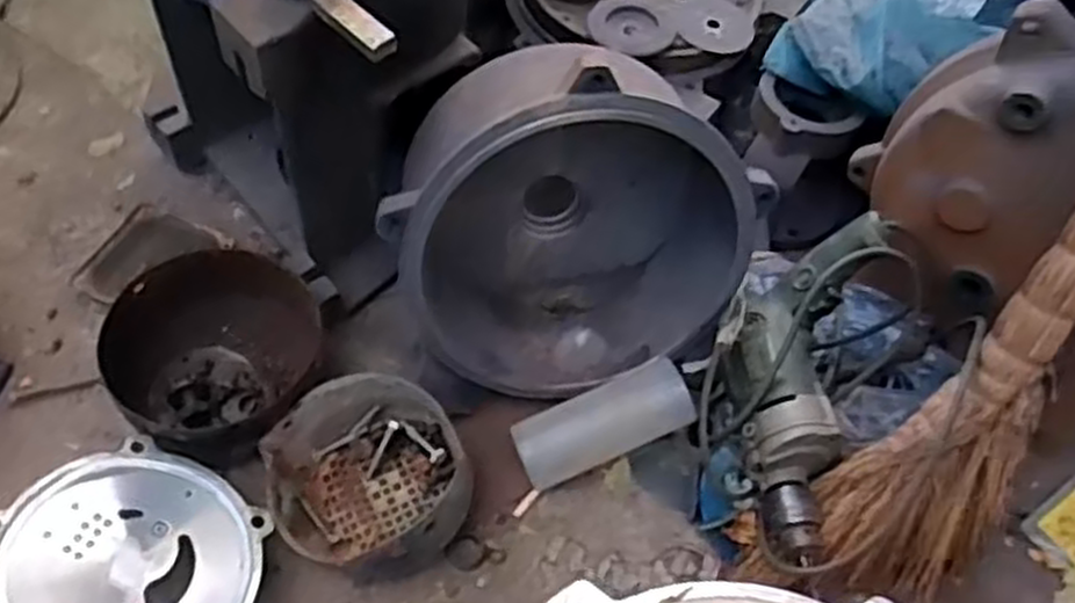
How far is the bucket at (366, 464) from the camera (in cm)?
82.6
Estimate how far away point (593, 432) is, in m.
0.812
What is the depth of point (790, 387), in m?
0.758
